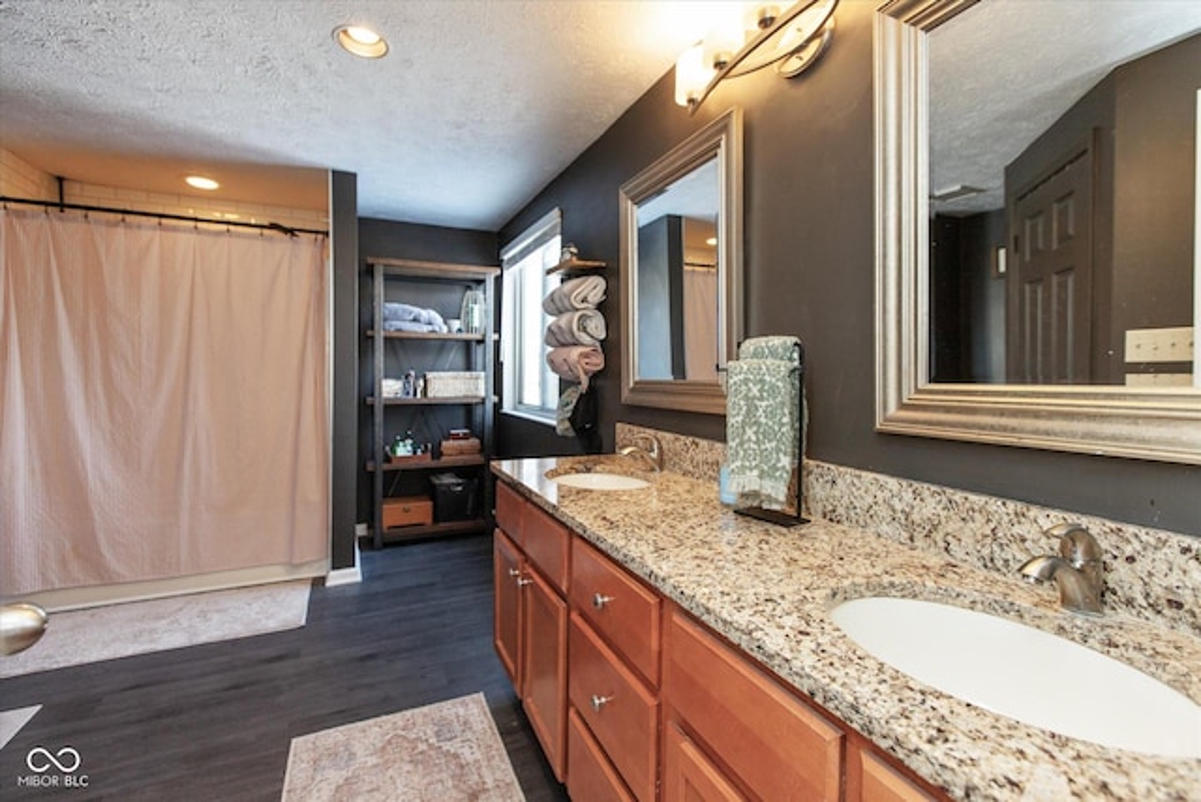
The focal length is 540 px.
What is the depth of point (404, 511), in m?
3.695
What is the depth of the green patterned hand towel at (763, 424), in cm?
121.9
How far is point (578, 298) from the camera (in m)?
2.385
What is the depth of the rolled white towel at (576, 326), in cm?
238.7
